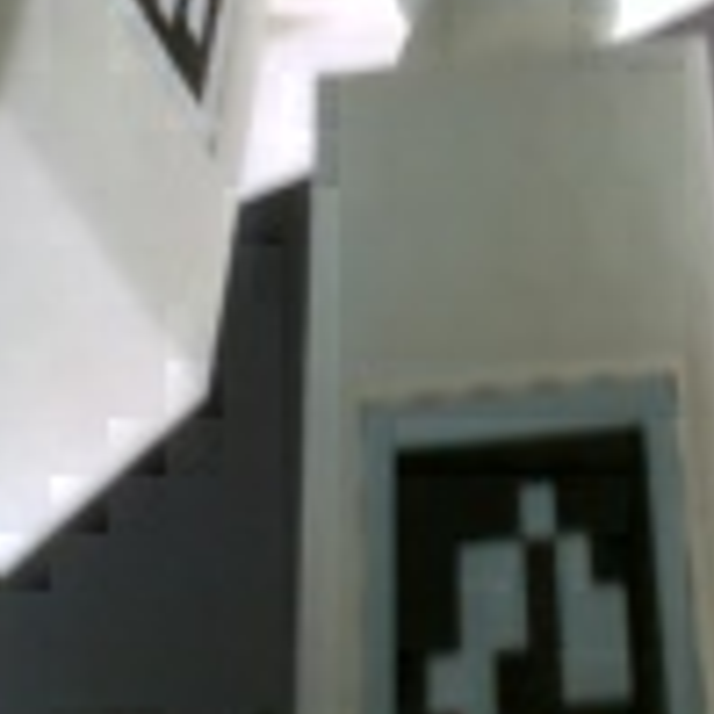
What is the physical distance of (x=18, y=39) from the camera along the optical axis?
0.426 ft

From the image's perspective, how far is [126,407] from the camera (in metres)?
0.146

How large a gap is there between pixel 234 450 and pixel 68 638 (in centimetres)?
6.2

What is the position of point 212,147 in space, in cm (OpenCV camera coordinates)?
(-1.9, -1.6, 15.4)

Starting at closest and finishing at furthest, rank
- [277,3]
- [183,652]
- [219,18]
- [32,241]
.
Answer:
[32,241] < [219,18] < [277,3] < [183,652]

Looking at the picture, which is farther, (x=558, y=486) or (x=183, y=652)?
(x=183, y=652)

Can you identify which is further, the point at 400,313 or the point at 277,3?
the point at 277,3

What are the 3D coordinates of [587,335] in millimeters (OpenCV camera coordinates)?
(16, -1, 80)

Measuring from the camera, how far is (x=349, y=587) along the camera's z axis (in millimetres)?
78

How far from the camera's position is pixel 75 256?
135 mm

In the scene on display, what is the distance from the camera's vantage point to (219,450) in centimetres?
29.6

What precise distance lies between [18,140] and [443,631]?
0.071m

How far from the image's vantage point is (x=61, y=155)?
13.2cm

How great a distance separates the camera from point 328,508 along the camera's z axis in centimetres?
8.0

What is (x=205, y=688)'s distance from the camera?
1.117 ft

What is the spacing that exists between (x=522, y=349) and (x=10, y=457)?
0.087 m

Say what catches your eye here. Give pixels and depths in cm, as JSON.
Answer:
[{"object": "standing leg", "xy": [46, 90], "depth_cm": 13.2}, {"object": "held leg", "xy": [522, 522], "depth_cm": 7.8}]
